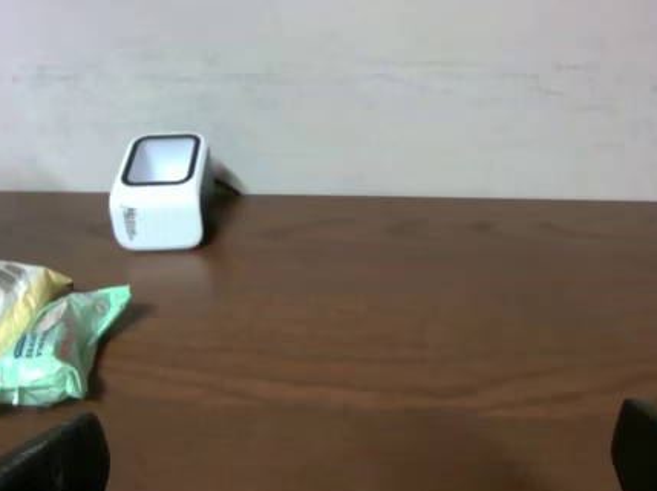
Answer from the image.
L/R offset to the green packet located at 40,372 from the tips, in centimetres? Around 19.3 centimetres left.
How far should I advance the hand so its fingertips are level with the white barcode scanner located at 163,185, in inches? It's 15.5 inches.
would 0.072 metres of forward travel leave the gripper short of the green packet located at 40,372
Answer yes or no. Yes.
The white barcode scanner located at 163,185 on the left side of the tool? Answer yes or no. Yes.
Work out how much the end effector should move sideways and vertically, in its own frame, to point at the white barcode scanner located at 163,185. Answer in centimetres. The gripper should go 18.3 centimetres left and 5.0 centimetres down.
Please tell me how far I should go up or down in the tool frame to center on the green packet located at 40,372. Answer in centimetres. The gripper's vertical error to the green packet located at 40,372, expressed in its own frame, is 11.1 centimetres down.
